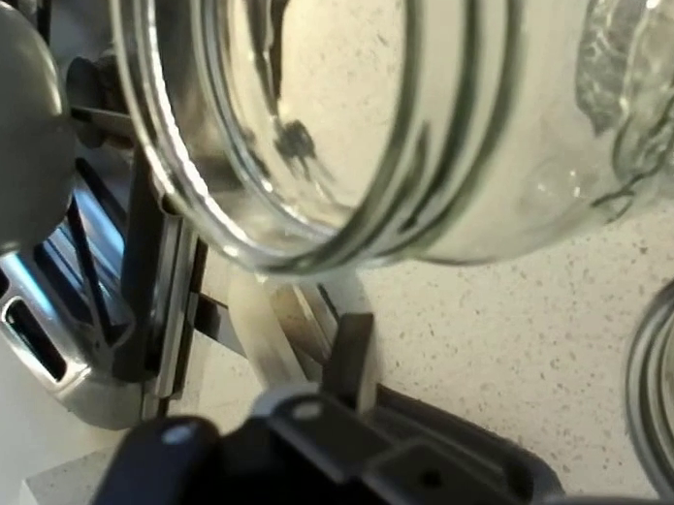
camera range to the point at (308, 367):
399 mm
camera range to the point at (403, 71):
93 mm
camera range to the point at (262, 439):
115 mm
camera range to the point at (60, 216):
504 mm
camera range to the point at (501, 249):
140 mm
